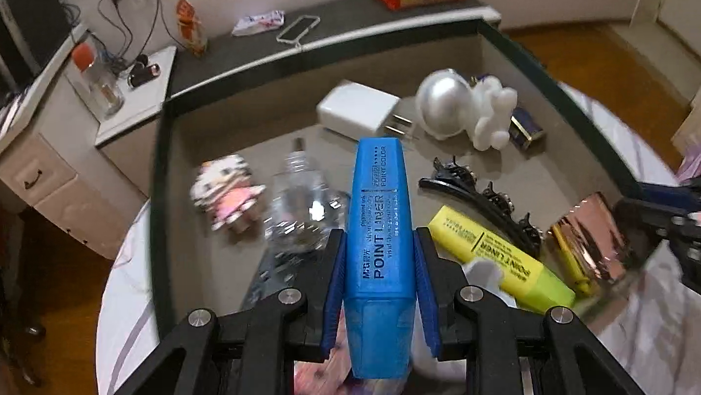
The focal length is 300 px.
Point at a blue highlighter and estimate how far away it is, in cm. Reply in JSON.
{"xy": [379, 296], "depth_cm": 8.9}
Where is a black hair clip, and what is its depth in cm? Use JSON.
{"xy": [453, 179], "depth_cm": 19.1}
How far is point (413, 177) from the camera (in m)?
0.208
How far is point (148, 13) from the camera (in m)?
0.743
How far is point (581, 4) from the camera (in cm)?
158.4
